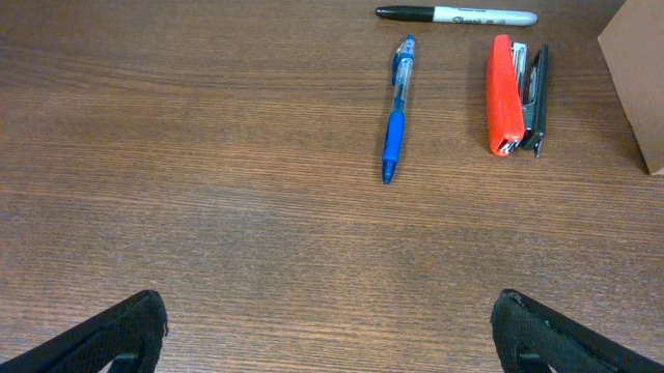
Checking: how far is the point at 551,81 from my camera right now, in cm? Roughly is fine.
Estimated at 26 cm.
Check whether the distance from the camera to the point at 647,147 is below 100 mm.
No.
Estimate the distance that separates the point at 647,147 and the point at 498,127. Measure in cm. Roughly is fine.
I'd say 10 cm.
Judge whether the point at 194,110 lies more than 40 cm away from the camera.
No.
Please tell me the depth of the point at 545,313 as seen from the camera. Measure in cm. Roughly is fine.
It's roughly 8 cm from the lens.
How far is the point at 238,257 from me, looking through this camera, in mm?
210 mm or so.
